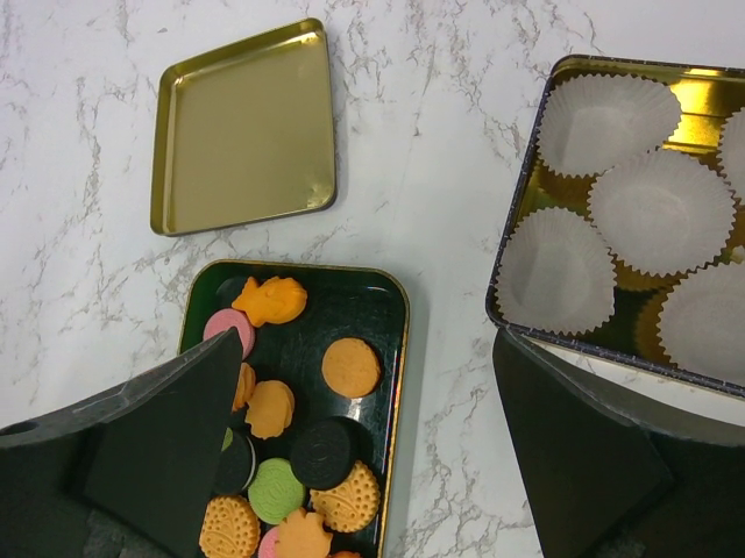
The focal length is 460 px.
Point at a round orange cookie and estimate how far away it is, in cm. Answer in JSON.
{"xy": [347, 506], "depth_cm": 29.9}
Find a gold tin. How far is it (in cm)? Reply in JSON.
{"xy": [245, 124], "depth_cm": 40.8}
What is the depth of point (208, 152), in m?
0.415
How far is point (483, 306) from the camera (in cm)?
31.4
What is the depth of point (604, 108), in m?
0.299
